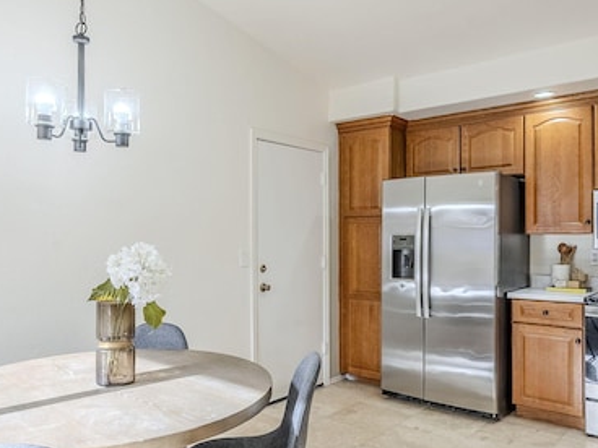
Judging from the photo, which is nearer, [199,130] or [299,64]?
[199,130]

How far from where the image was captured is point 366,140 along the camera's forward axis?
449 centimetres

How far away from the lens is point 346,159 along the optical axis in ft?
15.1

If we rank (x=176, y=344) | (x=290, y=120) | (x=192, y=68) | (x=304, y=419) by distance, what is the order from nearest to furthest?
1. (x=304, y=419)
2. (x=176, y=344)
3. (x=192, y=68)
4. (x=290, y=120)

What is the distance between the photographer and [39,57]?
8.78 feet

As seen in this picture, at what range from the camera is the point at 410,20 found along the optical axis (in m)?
3.44

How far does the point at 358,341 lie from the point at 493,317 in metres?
1.28

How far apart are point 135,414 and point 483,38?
3200 millimetres

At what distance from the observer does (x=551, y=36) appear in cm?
343

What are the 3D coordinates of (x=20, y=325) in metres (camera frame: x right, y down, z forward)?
(-1.40, 0.51, 2.57)

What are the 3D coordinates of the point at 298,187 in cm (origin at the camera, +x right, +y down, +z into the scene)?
(-1, -29, 421)

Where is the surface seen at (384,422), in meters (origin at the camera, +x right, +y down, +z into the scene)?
(0.59, 1.38, 3.58)

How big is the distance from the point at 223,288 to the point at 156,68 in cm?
148

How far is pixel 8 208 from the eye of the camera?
254 cm

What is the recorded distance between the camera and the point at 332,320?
4.52 metres

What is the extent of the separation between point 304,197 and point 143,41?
5.67 ft

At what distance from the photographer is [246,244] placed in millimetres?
3742

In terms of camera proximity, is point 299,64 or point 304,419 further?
point 299,64

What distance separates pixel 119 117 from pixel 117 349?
90cm

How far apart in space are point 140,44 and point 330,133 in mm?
1915

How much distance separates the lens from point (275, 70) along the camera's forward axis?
403 cm

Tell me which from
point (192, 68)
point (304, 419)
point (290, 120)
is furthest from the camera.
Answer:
point (290, 120)
